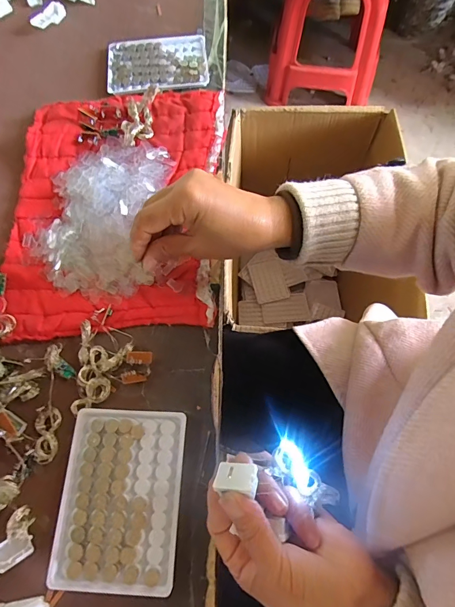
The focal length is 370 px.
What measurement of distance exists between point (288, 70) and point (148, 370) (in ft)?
4.485

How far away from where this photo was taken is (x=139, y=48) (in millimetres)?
495

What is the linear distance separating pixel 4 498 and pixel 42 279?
19.8cm

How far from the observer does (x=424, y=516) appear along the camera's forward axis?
219mm

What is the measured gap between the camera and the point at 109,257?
14.85 inches

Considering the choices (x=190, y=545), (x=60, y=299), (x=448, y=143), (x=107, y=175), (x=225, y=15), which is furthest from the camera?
(x=448, y=143)

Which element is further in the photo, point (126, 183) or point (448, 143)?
point (448, 143)

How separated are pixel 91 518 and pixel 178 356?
14.6cm

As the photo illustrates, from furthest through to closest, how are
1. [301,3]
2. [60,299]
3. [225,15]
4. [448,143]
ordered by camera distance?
1. [448,143]
2. [301,3]
3. [225,15]
4. [60,299]

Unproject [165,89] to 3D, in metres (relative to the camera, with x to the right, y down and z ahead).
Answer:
(-0.080, -0.274, 0.470)

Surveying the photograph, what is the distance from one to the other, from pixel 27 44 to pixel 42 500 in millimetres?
587

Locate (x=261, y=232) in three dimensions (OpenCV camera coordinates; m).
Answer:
(0.028, -0.059, 0.305)

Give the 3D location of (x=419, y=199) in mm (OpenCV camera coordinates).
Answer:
(164, -89, 313)

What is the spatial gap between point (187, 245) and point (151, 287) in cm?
7.8

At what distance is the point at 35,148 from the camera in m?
0.426

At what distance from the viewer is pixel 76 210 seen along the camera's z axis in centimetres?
38.7

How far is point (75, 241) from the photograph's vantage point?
380 millimetres

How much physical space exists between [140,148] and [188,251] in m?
0.196

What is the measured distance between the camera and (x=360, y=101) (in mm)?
1414

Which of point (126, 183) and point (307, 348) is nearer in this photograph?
point (126, 183)

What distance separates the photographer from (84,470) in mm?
302

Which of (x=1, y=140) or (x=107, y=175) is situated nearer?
(x=107, y=175)

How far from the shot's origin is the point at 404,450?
0.225m
